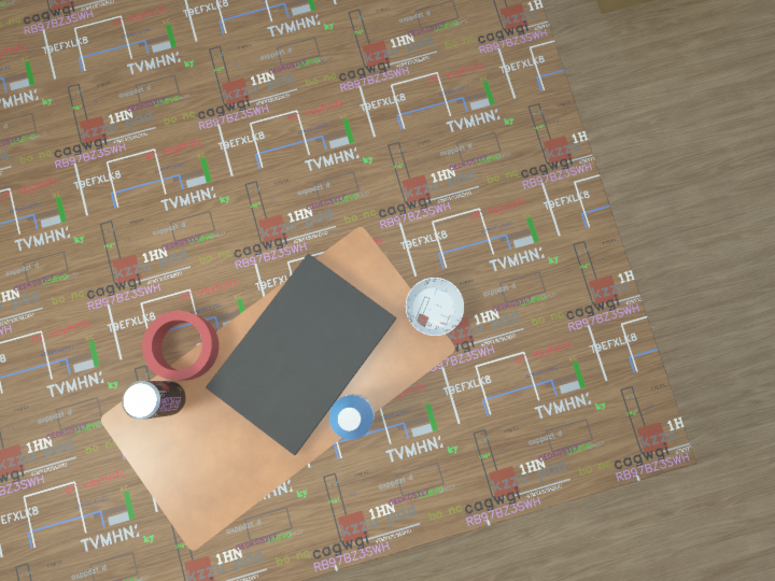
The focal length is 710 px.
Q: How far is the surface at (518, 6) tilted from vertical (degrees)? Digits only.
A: 90
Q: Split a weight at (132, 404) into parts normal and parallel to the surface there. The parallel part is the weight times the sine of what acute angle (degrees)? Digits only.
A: 0
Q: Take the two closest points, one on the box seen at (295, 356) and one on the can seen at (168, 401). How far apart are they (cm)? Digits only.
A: 3.7
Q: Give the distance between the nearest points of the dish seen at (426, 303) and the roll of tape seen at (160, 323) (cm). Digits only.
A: 29.7
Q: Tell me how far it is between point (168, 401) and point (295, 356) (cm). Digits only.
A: 19.5
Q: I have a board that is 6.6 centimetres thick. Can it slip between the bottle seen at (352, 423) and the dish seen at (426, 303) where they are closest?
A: Yep.
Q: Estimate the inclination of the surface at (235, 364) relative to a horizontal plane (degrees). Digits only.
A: 0
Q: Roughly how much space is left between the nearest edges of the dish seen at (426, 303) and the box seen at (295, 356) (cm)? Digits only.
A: 1.7
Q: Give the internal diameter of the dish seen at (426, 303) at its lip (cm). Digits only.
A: 8.8
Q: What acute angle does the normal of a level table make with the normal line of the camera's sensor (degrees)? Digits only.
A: 8
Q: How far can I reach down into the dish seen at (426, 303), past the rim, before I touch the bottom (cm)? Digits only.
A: 2.9
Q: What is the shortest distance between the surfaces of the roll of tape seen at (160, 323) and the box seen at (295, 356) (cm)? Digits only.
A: 1.7
